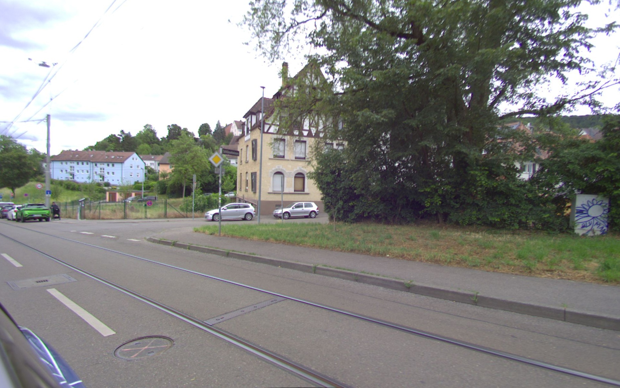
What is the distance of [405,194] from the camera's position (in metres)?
11.7

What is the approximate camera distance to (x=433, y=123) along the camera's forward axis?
1031cm

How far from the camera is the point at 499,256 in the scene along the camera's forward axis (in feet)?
21.7

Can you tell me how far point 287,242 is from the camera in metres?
9.76

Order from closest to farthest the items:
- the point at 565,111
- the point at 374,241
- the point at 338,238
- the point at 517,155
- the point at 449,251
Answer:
the point at 449,251
the point at 374,241
the point at 338,238
the point at 517,155
the point at 565,111

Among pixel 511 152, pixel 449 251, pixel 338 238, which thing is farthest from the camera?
pixel 511 152

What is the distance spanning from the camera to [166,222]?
25.7 m

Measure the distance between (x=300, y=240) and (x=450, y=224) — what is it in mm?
5366

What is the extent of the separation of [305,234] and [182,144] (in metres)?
65.4

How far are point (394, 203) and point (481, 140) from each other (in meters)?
3.67

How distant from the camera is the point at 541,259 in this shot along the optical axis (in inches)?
246

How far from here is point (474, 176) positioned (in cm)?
1027

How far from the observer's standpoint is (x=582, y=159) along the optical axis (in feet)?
30.0

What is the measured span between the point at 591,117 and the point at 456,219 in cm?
666

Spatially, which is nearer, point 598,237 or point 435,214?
point 598,237

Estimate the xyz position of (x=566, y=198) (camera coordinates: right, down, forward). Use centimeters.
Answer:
(824, 17, 1013)

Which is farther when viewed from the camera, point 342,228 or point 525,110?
point 525,110

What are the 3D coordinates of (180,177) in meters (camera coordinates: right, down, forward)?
(-26.66, -3.17, 69.06)

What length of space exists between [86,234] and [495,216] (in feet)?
59.7

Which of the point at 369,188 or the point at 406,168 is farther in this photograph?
the point at 369,188

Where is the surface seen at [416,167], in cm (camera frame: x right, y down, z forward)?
(386, -84, 1119)

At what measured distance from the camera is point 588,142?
999 cm

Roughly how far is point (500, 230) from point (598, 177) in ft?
9.19
